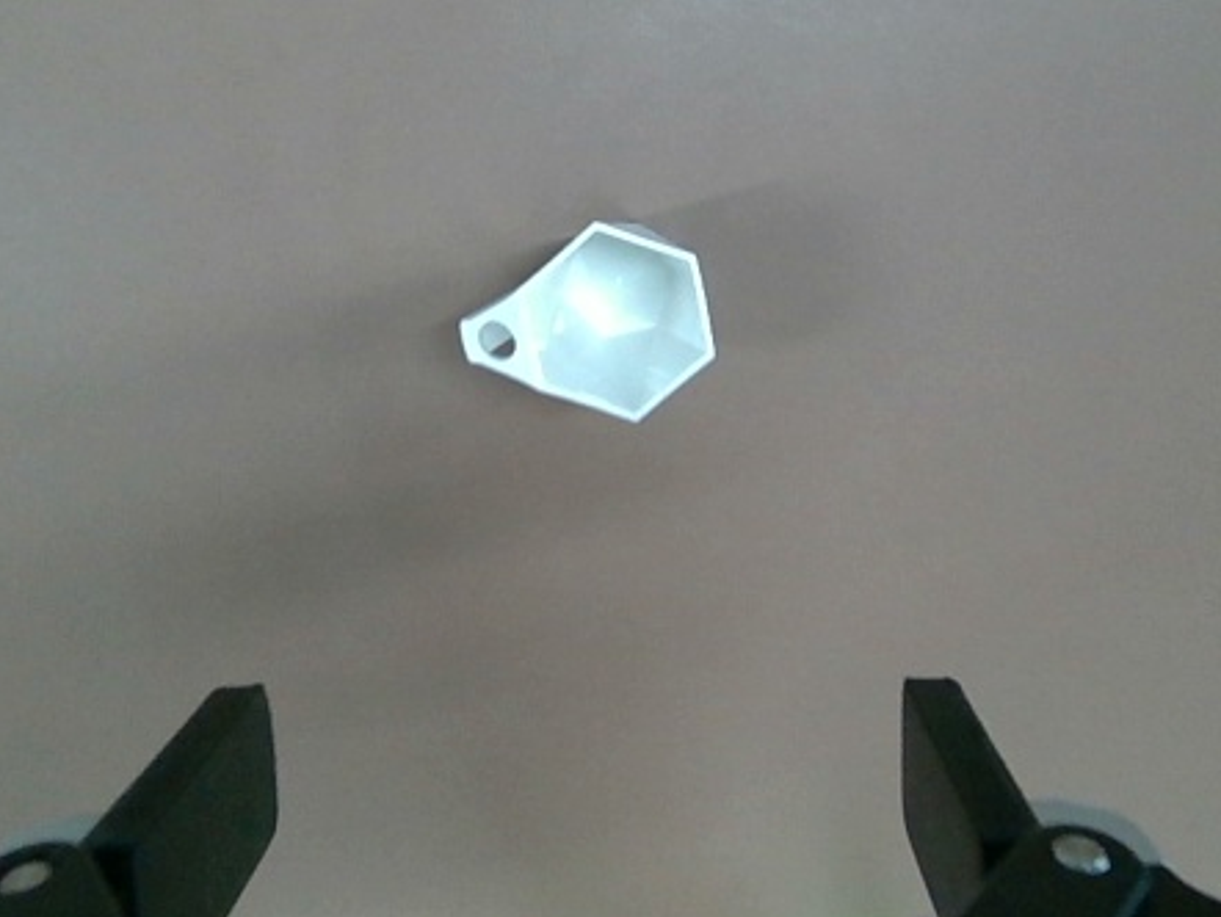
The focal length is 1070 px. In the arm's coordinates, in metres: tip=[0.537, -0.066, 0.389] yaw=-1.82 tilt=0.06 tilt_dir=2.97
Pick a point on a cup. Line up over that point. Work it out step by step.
Cup: pixel (609, 327)
Going straight down, the gripper lands at: (625, 301)
Gap right in the image: about -0.008 m
Gap up in the image: about -0.012 m
Image right, in the arm's axes = (cos(yaw), sin(yaw)) = (cos(-1.82), sin(-1.82)) = (-0.247, -0.969)
Image up, in the arm's axes = (-sin(yaw), cos(yaw)) = (0.969, -0.247)
Move = gap right * image right + gap up * image up = -0.008 * (-0.247, -0.969) + (-0.012) * (0.969, -0.247) = (-0.010, 0.011) m
Target = tip + move = (0.537, -0.066) + (-0.010, 0.011) = (0.527, -0.055) m
Length of the move = sqrt((-0.010)^2 + 0.011^2) = 0.015 m
Lined up already (within 0.02 m)? 0.015 < 0.02, so yes
